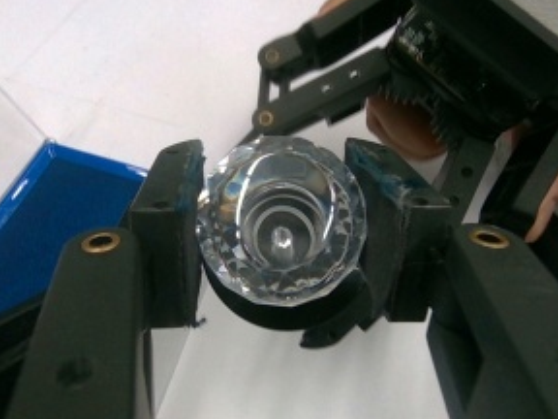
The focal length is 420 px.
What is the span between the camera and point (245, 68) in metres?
0.319

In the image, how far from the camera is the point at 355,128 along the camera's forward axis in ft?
0.972

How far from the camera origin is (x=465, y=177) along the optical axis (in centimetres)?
14.0

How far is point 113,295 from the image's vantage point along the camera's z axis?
0.205 ft

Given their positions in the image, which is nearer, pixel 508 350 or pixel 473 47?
pixel 508 350

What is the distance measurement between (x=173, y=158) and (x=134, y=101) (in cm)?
21.3

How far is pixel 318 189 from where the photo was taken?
0.095 meters

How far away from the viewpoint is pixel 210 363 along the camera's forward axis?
202mm

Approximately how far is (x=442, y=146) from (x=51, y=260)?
0.631 feet

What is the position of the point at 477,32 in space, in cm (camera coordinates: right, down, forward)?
(4.8, -4.3, 10.4)

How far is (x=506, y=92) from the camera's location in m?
0.131

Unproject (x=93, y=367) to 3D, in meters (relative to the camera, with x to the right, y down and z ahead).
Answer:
(-0.023, 0.020, 0.051)

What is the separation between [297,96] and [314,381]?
0.135 meters

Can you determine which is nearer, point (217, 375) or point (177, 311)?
point (177, 311)

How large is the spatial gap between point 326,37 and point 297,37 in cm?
1.0

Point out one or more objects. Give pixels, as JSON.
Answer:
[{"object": "faceted glass knob", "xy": [281, 220]}]

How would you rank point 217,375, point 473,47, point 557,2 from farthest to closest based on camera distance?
1. point 217,375
2. point 473,47
3. point 557,2

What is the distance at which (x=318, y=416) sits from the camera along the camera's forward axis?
19.6 cm
